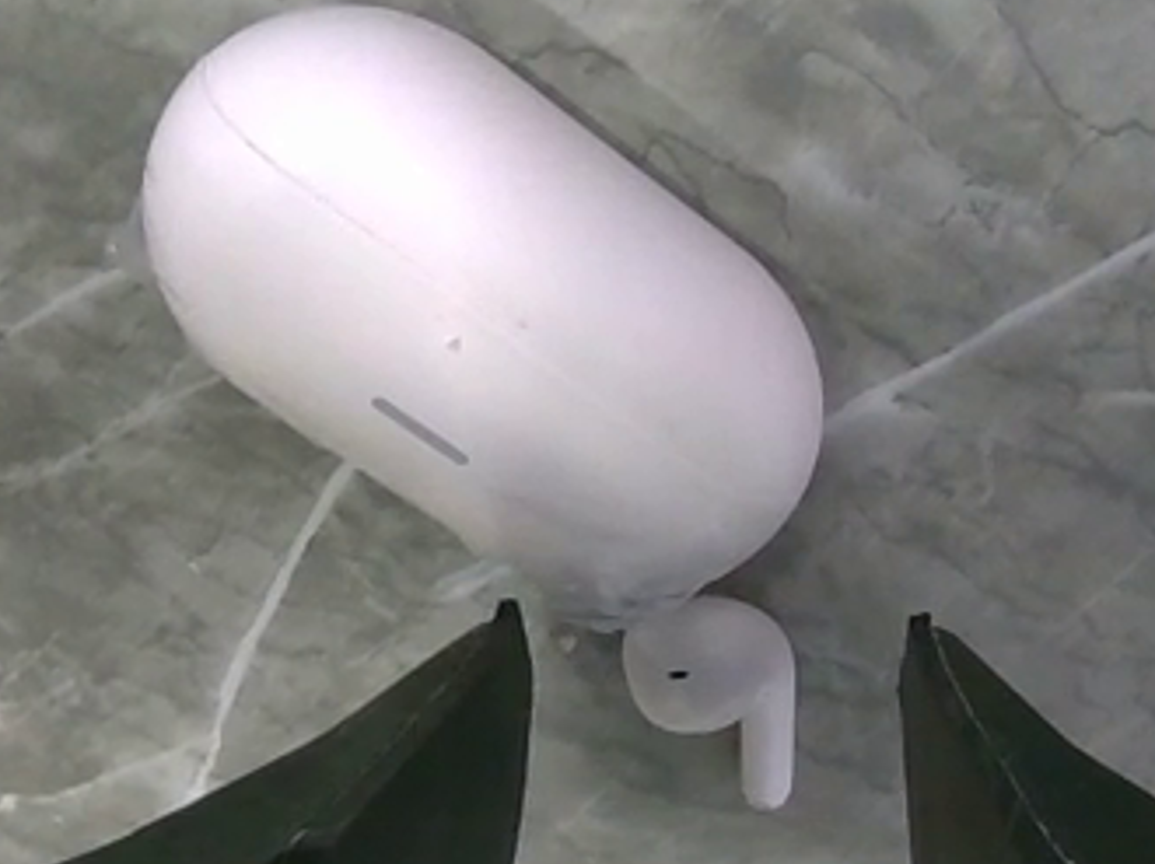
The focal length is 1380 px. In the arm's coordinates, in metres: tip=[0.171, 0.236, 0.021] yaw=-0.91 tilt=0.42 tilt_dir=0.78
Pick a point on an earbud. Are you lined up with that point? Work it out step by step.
Earbud: at (705, 662)
Where the gripper would land: (709, 651)
Error right in the picture ~ -0.001 m
Error up in the picture ~ -0.002 m
Picture right, in the arm's axes = (cos(yaw), sin(yaw)) = (cos(-0.91), sin(-0.91)) = (0.614, -0.790)
Picture up, in the arm's axes = (-sin(yaw), cos(yaw)) = (0.790, 0.614)
Move = error right * picture right + error up * picture up = -0.001 * (0.614, -0.790) + (-0.002) * (0.790, 0.614) = (-0.002, 0.000) m
Goal = tip + move = (0.171, 0.236) + (-0.002, 0.000) = (0.169, 0.236) m
Length of the move = sqrt((-0.002)**2 + 0.000**2) = 0.002 m
Lined up (within 0.02 m)? 0.002 < 0.02, so yes
